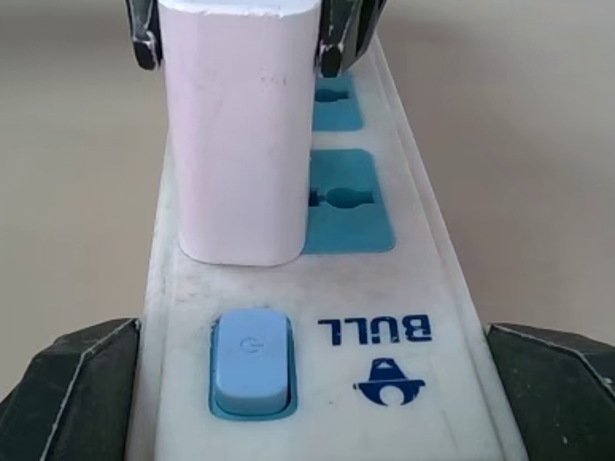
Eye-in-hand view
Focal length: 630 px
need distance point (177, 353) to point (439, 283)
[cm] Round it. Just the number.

5

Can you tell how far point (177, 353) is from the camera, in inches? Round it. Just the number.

4

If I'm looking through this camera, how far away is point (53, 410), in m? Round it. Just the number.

0.07

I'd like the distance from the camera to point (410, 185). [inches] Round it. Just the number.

5

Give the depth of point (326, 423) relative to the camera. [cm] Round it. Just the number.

9

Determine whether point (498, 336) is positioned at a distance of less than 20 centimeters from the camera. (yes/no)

Yes

